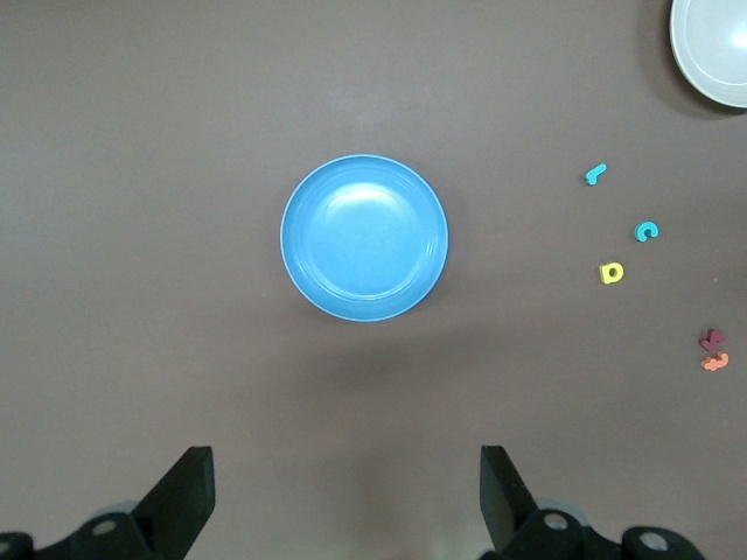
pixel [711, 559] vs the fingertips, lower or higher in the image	lower
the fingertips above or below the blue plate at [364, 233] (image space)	below
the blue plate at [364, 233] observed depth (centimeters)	54.7
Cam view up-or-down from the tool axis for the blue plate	up
